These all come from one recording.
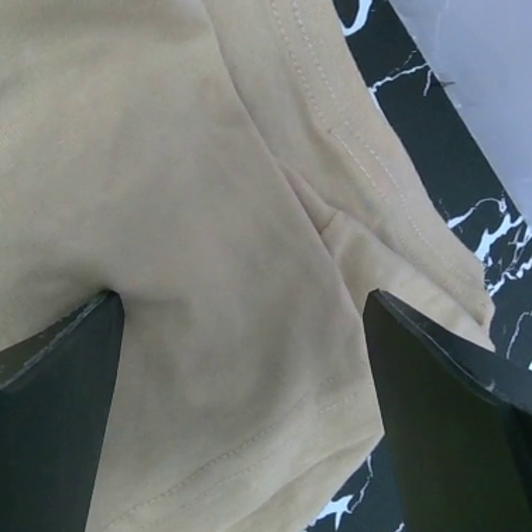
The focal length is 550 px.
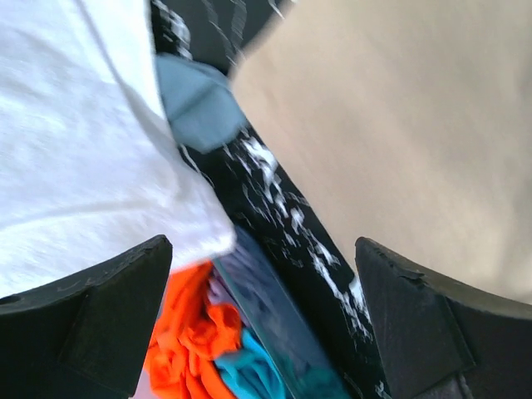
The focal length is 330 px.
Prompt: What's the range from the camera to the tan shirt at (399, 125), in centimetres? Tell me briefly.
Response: 20.1 cm from the camera.

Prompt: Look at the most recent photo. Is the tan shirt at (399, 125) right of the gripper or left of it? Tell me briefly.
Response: For the tan shirt at (399, 125), it's right.

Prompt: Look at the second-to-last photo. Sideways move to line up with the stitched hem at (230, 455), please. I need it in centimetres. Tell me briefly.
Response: About 0.3 cm left.

